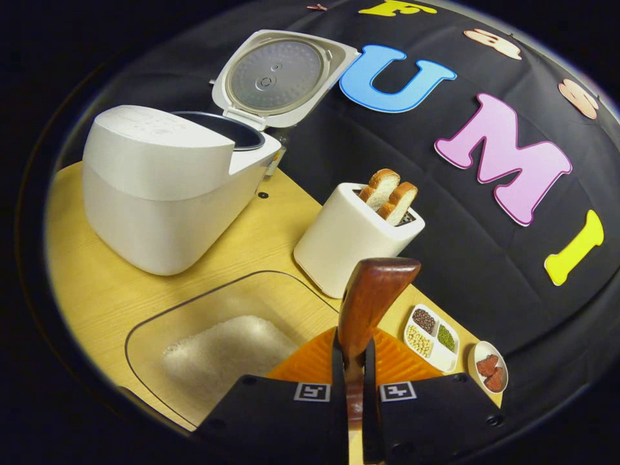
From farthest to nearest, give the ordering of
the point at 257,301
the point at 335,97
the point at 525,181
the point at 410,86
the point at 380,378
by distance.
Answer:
1. the point at 335,97
2. the point at 410,86
3. the point at 525,181
4. the point at 257,301
5. the point at 380,378

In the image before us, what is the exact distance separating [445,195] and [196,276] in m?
0.585

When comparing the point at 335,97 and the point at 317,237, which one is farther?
the point at 335,97

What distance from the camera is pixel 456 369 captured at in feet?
0.783

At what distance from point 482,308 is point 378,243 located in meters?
0.550

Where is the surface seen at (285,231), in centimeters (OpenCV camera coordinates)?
(-4.8, -0.2, 40.4)

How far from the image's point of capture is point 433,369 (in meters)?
0.062

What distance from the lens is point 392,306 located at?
35.4cm

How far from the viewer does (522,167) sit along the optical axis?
0.993ft

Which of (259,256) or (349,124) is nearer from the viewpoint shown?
(259,256)

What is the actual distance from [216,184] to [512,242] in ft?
2.176

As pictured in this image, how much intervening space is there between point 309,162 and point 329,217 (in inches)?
17.81

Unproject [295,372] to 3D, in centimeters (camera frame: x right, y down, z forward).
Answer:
(-1.1, 7.2, 7.6)

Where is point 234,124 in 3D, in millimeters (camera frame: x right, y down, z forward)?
(-149, -219, 317)

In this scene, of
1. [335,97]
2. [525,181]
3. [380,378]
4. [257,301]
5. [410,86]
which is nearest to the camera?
[380,378]

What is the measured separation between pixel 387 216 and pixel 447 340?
32.6 cm

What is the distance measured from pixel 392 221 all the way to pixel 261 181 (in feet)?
0.741

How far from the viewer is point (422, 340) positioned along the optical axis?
0.282m

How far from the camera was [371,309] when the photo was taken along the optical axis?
8.4 centimetres

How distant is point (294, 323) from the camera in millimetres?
245

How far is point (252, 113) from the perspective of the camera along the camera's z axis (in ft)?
1.075

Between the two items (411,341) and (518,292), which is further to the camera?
(518,292)

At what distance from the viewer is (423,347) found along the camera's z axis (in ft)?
0.869
